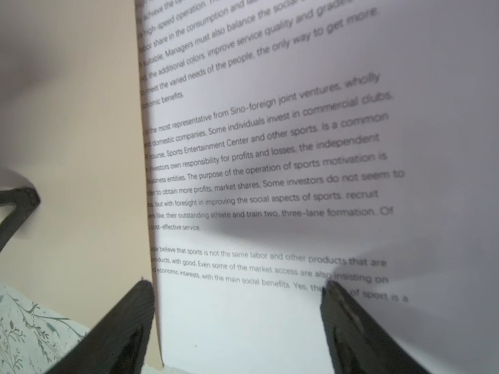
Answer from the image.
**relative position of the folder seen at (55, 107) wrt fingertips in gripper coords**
left by 117 mm, up by 52 mm, forward by 87 mm

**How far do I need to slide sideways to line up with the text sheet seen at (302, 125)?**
right by 26 mm

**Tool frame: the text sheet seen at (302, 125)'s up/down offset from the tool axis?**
up by 60 mm

